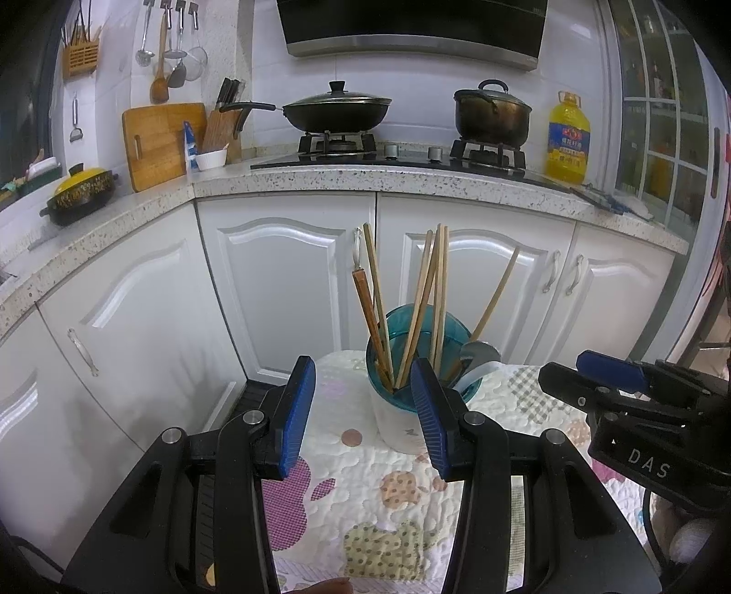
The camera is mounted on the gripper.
1. Which one's further back, the spot at pixel (419, 259) or the spot at pixel (364, 423)? Reply in plain English.
The farther one is the spot at pixel (419, 259).
2. Which one's further back, the spot at pixel (425, 212) or the spot at pixel (518, 491)? Reply in plain English.
The farther one is the spot at pixel (425, 212).
3. Which one's further back, the spot at pixel (286, 198) or the spot at pixel (225, 256)? Reply in plain English.
The farther one is the spot at pixel (225, 256).
4. Does the spot at pixel (478, 95) fall at a range of less than 1.3 m from the camera?
Yes.
5. Judging from the image, how far is the spot at pixel (286, 198) from the spot at pixel (364, 423) in m? Reply in plain English.
About 0.457 m apart.
